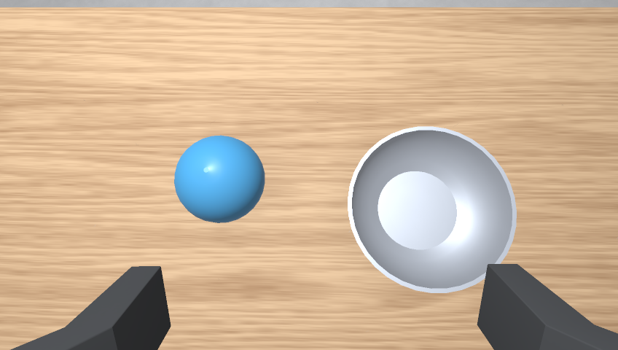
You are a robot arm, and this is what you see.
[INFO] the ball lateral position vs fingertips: left 65 mm
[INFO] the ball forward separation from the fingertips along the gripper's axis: 119 mm
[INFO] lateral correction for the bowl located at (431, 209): right
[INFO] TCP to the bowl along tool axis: 162 mm
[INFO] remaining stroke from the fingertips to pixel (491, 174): 151 mm
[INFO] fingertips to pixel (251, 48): left 61 mm / up 92 mm / forward 242 mm
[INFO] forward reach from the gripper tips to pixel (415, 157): 176 mm
